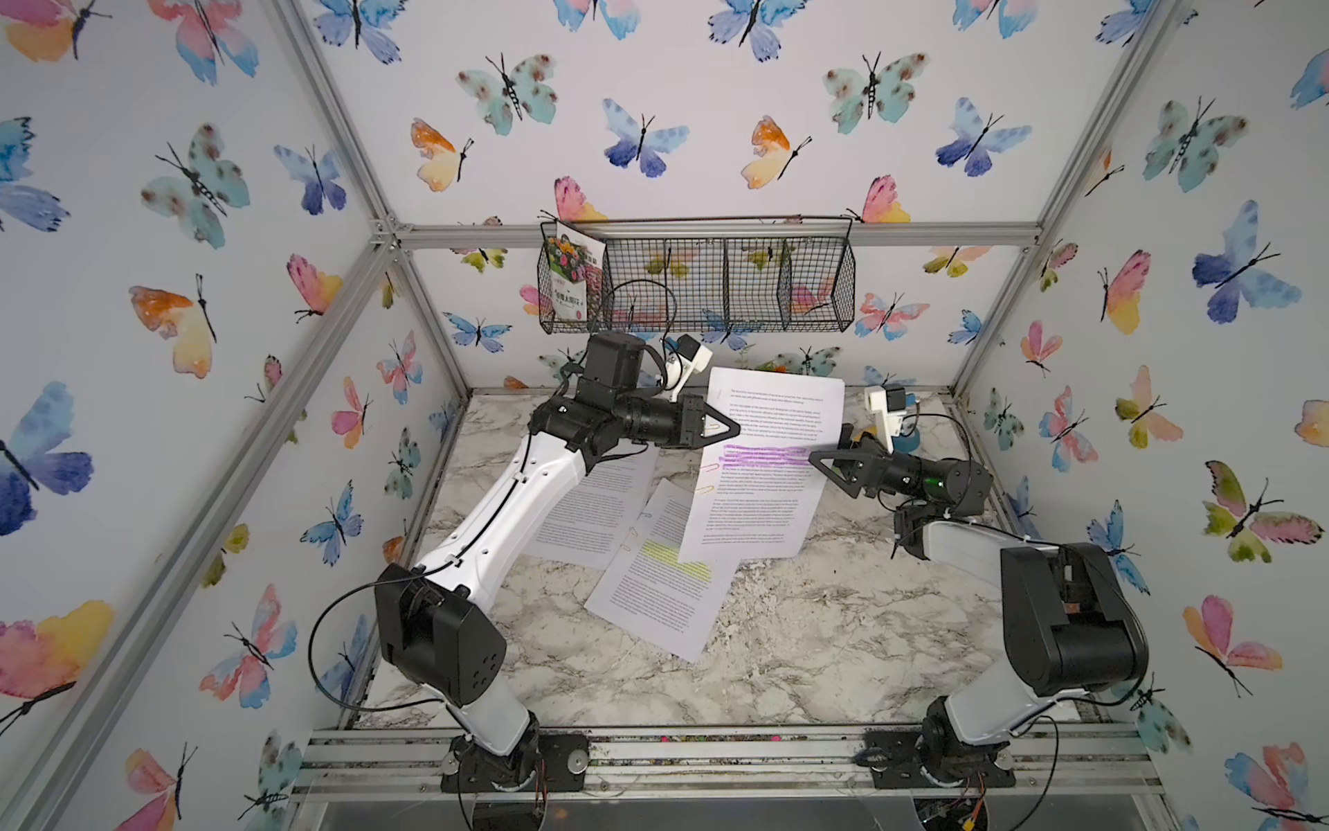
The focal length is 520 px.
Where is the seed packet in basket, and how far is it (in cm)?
(572, 257), 89.6 cm
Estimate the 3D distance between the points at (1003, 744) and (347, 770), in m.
0.893
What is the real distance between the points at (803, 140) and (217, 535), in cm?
96.2
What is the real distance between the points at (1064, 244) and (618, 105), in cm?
80.3
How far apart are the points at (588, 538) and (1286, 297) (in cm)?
100.2
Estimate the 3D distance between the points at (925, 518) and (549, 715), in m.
0.624
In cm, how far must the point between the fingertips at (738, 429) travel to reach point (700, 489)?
9.6
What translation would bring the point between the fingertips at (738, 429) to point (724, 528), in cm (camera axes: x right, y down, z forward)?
-1.4, 14.3, 5.9
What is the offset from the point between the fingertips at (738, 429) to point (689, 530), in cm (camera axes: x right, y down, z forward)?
-6.6, 14.3, 3.7
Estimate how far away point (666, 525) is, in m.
1.006
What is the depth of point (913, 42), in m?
0.755
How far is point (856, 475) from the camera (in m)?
0.675
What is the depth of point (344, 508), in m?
0.874
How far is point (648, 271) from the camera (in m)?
1.000
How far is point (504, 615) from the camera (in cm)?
89.8
